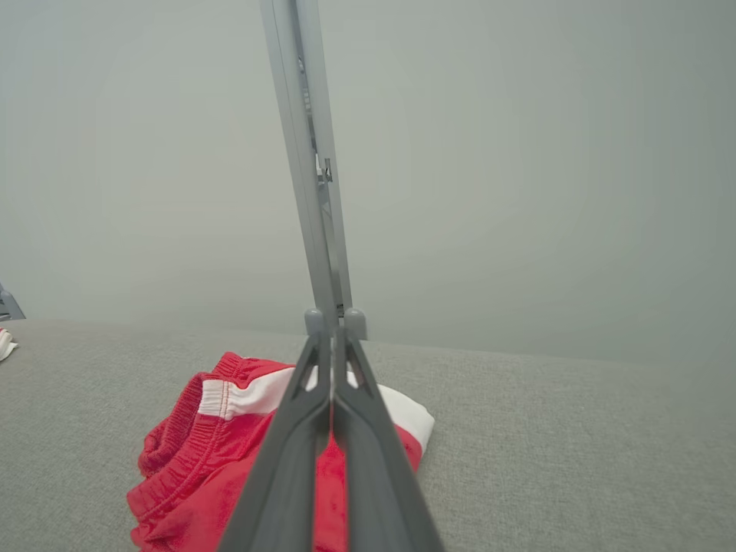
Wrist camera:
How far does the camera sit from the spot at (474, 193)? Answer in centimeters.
53.4 centimeters

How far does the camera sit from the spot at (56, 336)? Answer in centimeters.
42.9 centimeters

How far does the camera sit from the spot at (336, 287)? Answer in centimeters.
65.9 centimeters

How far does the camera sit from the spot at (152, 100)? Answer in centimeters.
58.6 centimeters

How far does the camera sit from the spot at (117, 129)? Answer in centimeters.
62.3 centimeters

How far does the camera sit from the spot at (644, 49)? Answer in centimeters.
43.0 centimeters

